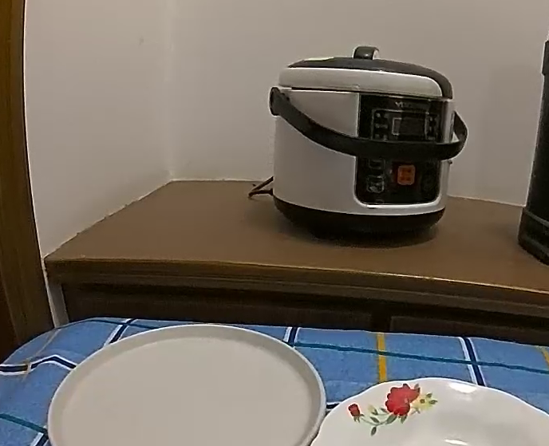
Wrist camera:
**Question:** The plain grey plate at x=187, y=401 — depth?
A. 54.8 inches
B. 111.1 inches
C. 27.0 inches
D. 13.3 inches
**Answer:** D.

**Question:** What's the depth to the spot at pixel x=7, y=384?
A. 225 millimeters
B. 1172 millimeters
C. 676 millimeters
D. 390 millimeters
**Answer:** D.

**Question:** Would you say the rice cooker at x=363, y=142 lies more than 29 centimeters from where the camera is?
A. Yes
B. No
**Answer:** A.

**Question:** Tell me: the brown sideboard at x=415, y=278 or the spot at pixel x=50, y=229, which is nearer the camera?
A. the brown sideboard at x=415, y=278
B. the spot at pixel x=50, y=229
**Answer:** A.

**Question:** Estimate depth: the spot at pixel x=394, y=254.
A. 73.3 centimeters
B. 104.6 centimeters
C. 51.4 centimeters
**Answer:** C.

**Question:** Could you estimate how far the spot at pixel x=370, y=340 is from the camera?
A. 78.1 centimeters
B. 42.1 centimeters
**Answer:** B.

